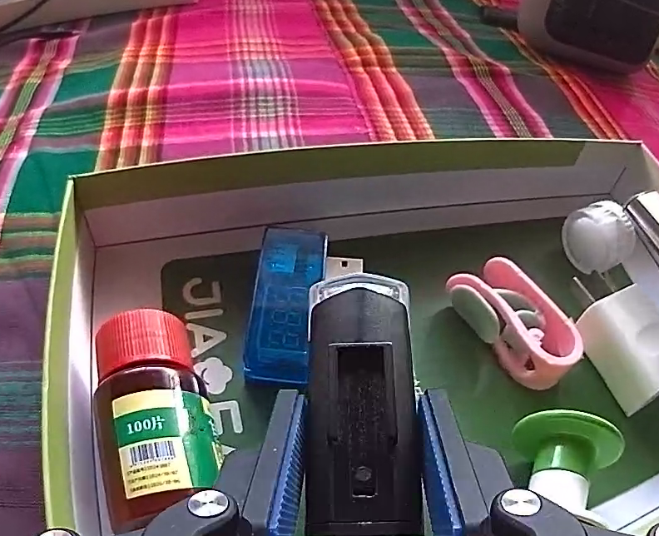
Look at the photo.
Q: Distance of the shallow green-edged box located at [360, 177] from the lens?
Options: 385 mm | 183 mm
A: 183 mm
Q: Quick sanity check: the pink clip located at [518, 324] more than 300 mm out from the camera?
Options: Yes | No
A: No
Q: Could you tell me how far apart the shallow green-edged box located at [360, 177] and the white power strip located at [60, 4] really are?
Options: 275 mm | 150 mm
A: 275 mm
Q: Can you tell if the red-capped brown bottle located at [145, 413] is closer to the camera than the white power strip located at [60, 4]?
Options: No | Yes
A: Yes
